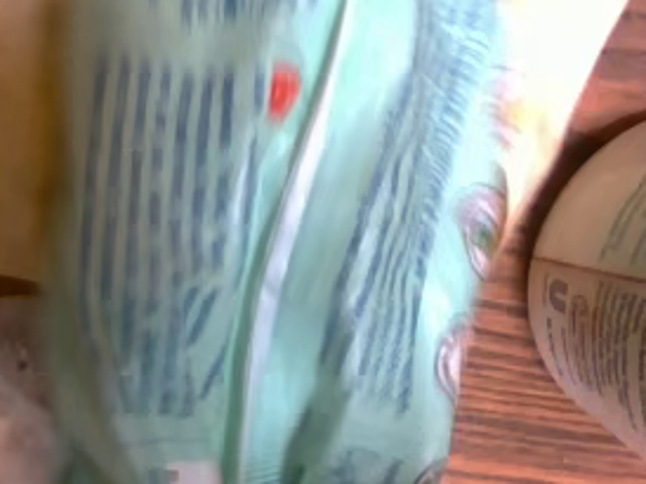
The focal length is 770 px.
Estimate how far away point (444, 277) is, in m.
0.10
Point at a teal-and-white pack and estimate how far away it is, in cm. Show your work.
Location: (284, 145)
Edge pixels: (56, 264), (477, 282)
Apparent size = √((477 - 56)² + (282 - 264)²) = 421 px
True size ≈ 5.6 cm
Distance from the camera = focal length × true size / apparent size = 770 × 5.6 / 421 = 10.2 cm
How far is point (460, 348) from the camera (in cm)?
10.4
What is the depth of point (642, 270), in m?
0.12
